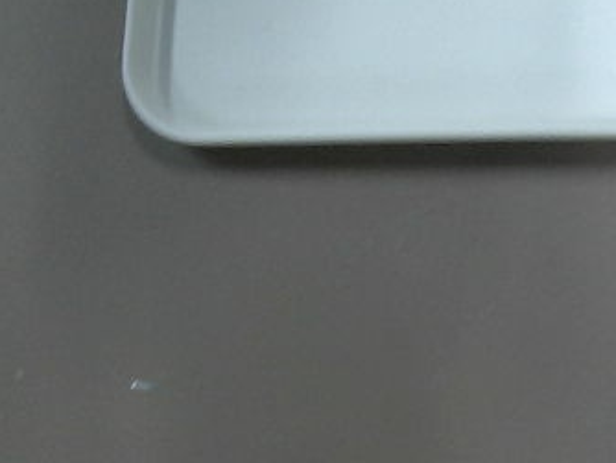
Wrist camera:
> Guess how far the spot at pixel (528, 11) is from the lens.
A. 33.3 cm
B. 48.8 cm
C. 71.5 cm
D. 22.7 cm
A
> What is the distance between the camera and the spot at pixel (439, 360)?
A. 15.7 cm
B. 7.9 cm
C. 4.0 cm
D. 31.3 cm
D
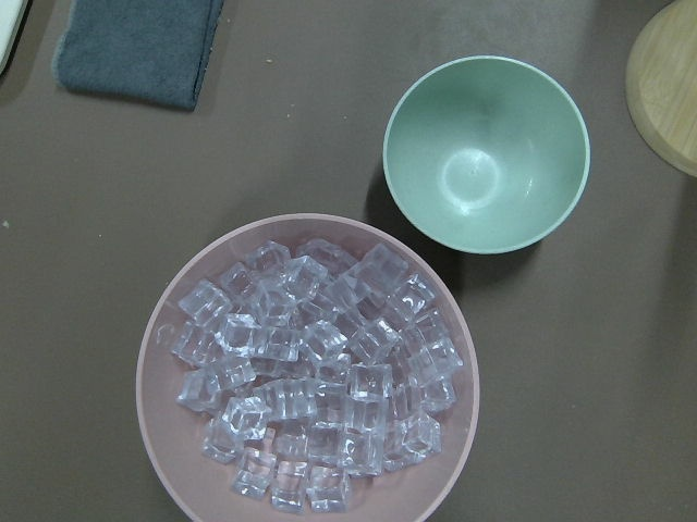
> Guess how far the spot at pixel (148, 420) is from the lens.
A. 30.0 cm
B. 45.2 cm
A
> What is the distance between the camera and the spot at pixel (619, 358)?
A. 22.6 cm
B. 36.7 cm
B
